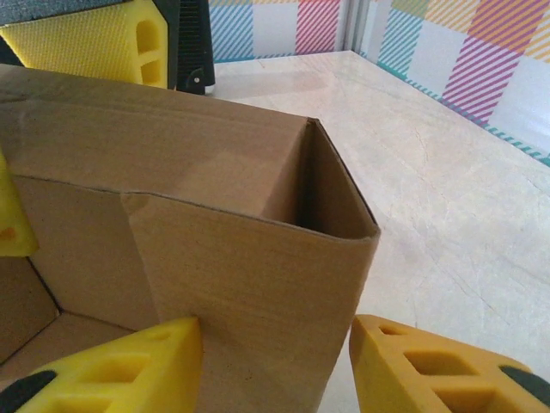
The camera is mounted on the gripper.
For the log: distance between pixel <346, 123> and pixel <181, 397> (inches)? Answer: 15 inches
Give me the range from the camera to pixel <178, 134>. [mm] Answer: 90 millimeters
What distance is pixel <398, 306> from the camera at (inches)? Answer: 9 inches
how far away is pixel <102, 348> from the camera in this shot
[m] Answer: 0.07 meters
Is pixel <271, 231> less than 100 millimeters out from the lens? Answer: yep
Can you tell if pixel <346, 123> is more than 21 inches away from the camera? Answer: nope
